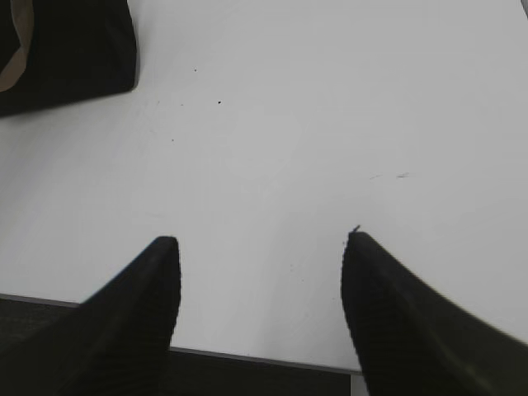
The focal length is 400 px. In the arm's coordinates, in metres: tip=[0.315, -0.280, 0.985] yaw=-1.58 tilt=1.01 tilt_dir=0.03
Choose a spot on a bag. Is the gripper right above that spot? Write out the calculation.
Bag: pixel (66, 49)
Where the gripper would land: (274, 382)
Gap right in the image ≈ -0.210 m
Gap up in the image ≈ 0.314 m
Image right, in the arm's axes = (cos(yaw), sin(yaw)) = (cos(-1.58), sin(-1.58)) = (-0.009, -1.000)
Image up, in the arm's axes = (-sin(yaw), cos(yaw)) = (1.000, -0.009)
Move = gap right · image right + gap up · image up = -0.210 · (-0.009, -1.000) + 0.314 · (1.000, -0.009) = (0.316, 0.207) m
Target = tip + move = (0.315, -0.280) + (0.316, 0.207) = (0.631, -0.073) m
Distance to move = √(0.316² + 0.207²) = 0.378 m
Lined up (within 0.02 m)? 0.378 ≥ 0.02, so no
